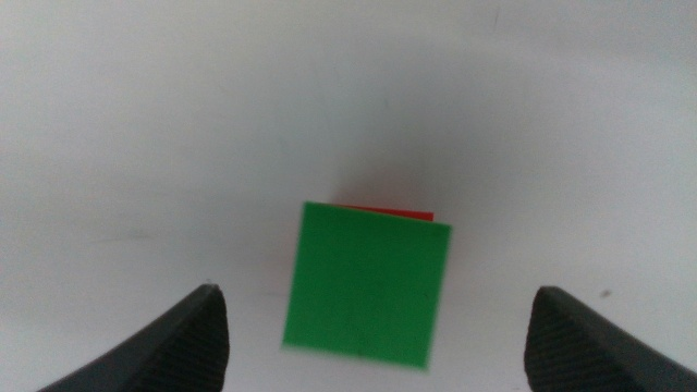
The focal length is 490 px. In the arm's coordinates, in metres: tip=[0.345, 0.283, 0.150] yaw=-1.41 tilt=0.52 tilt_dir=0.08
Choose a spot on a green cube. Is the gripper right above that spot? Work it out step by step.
Green cube: at (367, 284)
Going straight down, the gripper lands at: (361, 319)
Error right in the picture ≈ 0.002 m
Error up in the picture ≈ 0.011 m
Picture right, in the arm's axes = (cos(yaw), sin(yaw)) = (cos(-1.41), sin(-1.41)) = (0.160, -0.987)
Picture up, in the arm's axes = (-sin(yaw), cos(yaw)) = (0.987, 0.160)
Move = error right · picture right + error up · picture up = 0.002 · (0.160, -0.987) + 0.011 · (0.987, 0.160) = (0.011, 0.000) m
Goal = tip + move = (0.345, 0.283) + (0.011, 0.000) = (0.356, 0.283) m
Distance to move = √(0.011² + 0.000²) = 0.011 m
Lined up (within 0.02 m)? 0.011 < 0.02, so yes
